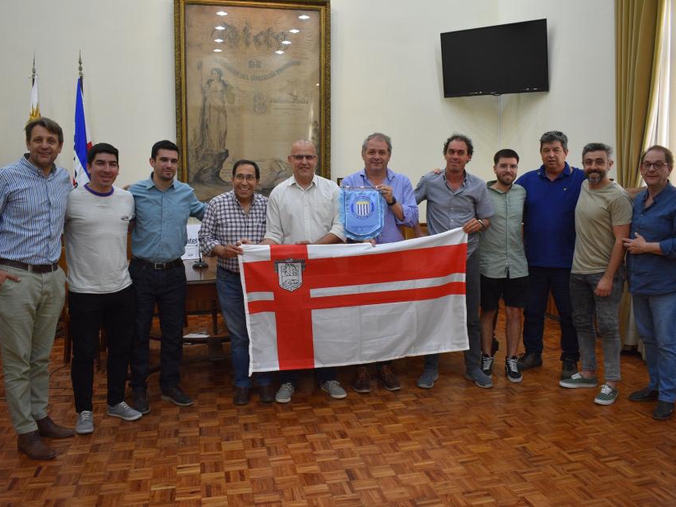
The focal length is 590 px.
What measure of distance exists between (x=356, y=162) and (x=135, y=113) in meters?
2.19

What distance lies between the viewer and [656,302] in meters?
3.15

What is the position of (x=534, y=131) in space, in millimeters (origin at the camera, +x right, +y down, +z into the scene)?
(1924, -1192, 5759)

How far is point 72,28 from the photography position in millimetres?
5358

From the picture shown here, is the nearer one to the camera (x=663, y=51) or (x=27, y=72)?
(x=663, y=51)

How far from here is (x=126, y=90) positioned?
552cm

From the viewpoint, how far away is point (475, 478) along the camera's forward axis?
97.1 inches

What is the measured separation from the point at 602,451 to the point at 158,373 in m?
2.75

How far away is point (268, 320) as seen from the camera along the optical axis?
3.28m

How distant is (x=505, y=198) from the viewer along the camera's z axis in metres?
3.59

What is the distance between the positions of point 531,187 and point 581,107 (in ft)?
5.97

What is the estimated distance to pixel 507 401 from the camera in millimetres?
3358

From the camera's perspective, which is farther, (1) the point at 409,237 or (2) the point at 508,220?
(1) the point at 409,237

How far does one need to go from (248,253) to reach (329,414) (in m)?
0.97

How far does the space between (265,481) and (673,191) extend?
2.48 m

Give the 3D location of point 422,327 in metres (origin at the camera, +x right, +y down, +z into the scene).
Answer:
(0.50, 0.44, 3.50)

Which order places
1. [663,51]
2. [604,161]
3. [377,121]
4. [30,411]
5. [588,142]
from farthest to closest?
[377,121] → [588,142] → [663,51] → [604,161] → [30,411]

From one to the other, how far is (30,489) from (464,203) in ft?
8.50

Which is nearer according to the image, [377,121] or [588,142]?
[588,142]

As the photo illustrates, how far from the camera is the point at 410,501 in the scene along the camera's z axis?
2281 mm

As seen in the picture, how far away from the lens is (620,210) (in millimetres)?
3243

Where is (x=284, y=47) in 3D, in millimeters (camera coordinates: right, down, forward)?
(-517, -1987, 5691)

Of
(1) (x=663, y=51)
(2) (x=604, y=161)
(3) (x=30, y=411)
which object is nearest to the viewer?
(3) (x=30, y=411)
